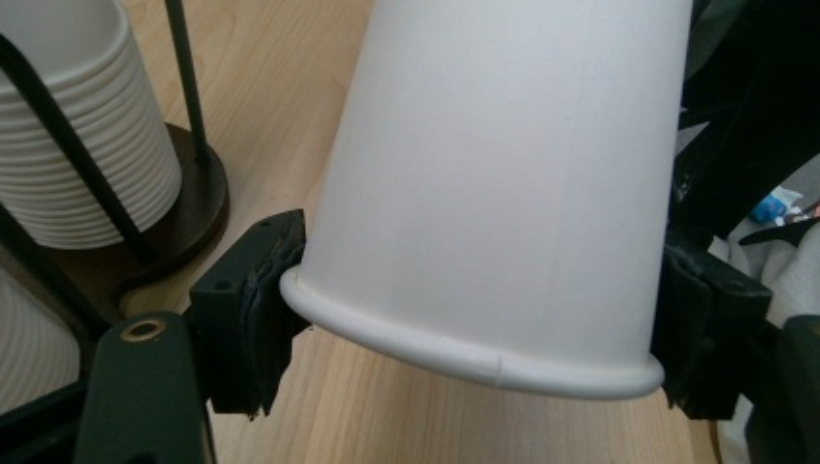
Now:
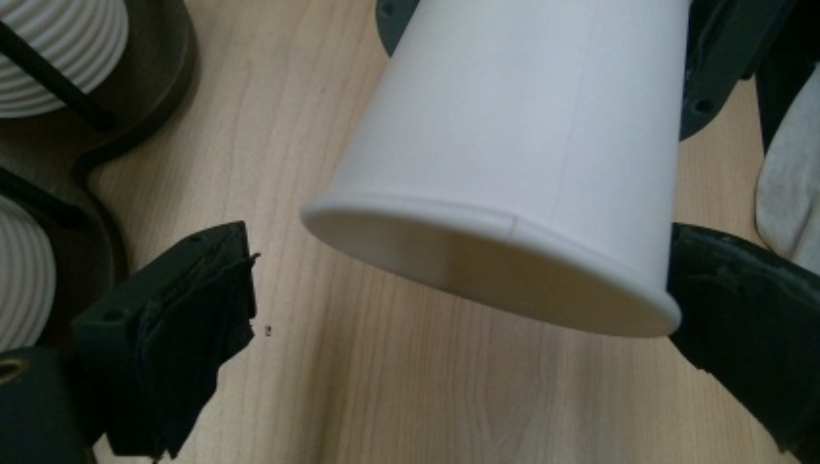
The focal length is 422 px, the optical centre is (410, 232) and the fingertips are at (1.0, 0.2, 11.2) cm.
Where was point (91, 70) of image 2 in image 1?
[148, 216]
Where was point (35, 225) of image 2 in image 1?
[71, 335]
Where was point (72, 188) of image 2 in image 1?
[108, 308]
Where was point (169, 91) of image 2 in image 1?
[202, 235]
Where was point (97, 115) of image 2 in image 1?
[144, 249]
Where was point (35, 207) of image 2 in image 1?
[77, 316]
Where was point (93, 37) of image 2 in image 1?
[157, 193]
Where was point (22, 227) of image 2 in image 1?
[63, 335]
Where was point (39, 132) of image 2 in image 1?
[95, 263]
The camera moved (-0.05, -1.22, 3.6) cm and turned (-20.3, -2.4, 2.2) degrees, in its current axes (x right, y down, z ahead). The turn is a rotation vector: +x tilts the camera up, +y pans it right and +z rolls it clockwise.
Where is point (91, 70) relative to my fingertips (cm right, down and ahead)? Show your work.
Same point in image 1: (148, 216)
Lens distortion: small
Without the rotation = (148, 216) rotated by (20.3, 2.4, -2.2) degrees = (150, 71)
Disparity in x = 150 − 91 = 59 px
Pixels from centre = 150 − 410 = -260 px
Depth = (focal length × move right − pixels from centre × move ahead) / disparity = (422 × (-0.05) − (-260) × 3.6) / 59 = (-21.1 − (-936)) / 59 = 914.9 / 59 = 15.5 cm
Right of the camera ≈ -11.9 cm
Down from the camera ≈ -6.0 cm
From the fingertips = (right, down, depth) − fingertips = (-11.9, -6.0, 15.5) − (1.0, 0.2, 11.2) = (-12.9, -6.2, 4.3) cm
Would the fingertips close on that exact spot? no
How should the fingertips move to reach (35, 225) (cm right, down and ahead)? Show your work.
Same point in image 1: (71, 335)
Lens distortion: small
Without the rotation = (71, 335) rotated by (20.3, 2.4, -2.2) degrees = (109, 194)
Disparity in x = 109 − 35 = 74 px
Pixels from centre = 109 − 410 = -301 px
Depth = (focal length × move right − pixels from centre × move ahead) / disparity = (422 × (-0.05) − (-301) × 3.6) / 74 = (-21.1 − (-1083.6)) / 74 = 1062.5 / 74 = 14.4 cm
Right of the camera ≈ -13.0 cm
Down from the camera ≈ -0.2 cm
From the fingertips = (right, down, depth) − fingertips = (-13.0, -0.2, 14.4) − (1.0, 0.2, 11.2) = (-14.0, -0.4, 3.2) cm
Would the fingertips close on that exact spot? no
